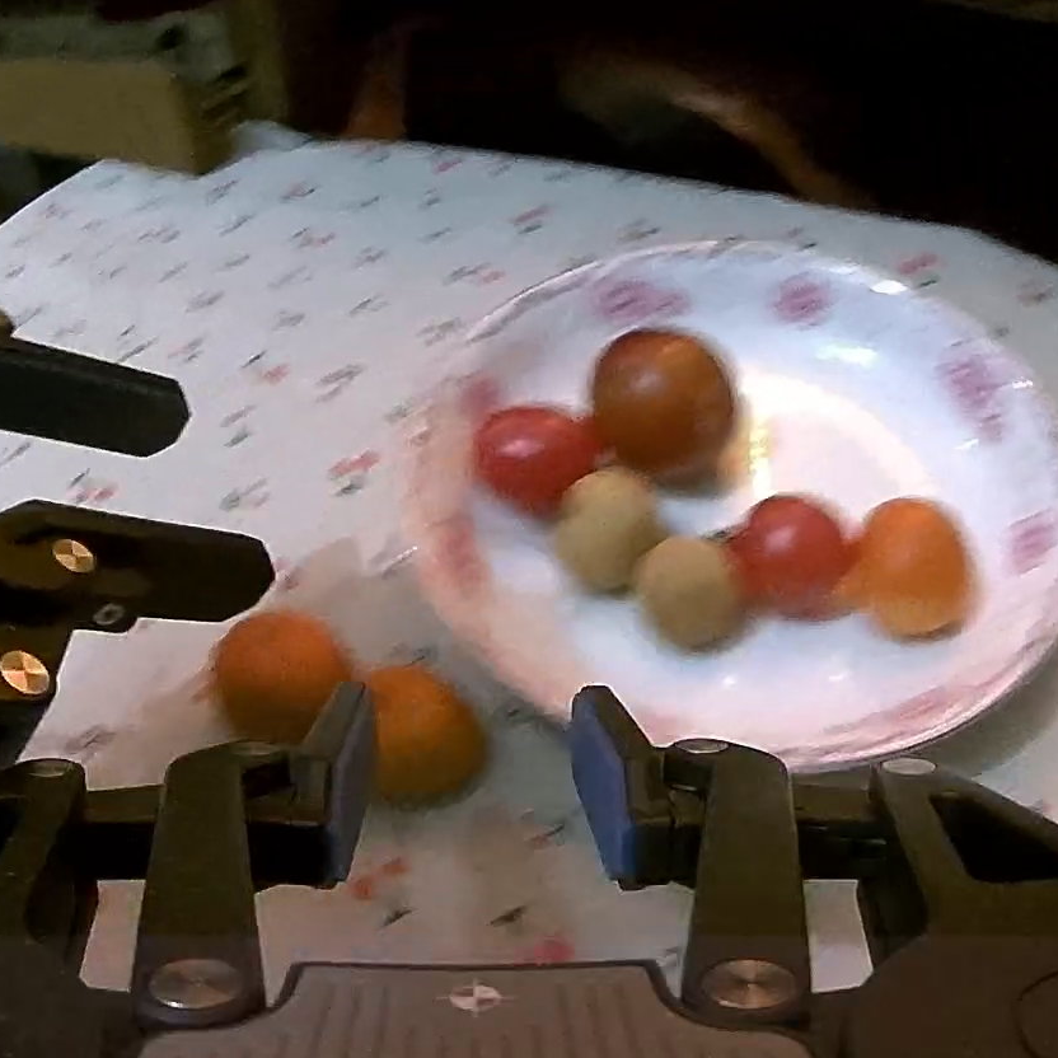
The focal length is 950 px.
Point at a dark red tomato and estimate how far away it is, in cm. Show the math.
Pixel: (533, 452)
Opposite edges: (497, 493), (566, 412)
Span in the image = sqrt((566 - 497)^2 + (493 - 412)^2) = 106 px
Real span ≈ 2.8 cm
Depth = focal length * real span / span in the image = 950 * 2.8 / 106 = 25.1 cm
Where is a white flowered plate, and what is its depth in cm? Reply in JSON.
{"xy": [871, 389], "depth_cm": 27.1}
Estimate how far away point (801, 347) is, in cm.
28.6
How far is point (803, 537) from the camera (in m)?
0.21
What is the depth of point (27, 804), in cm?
8.2
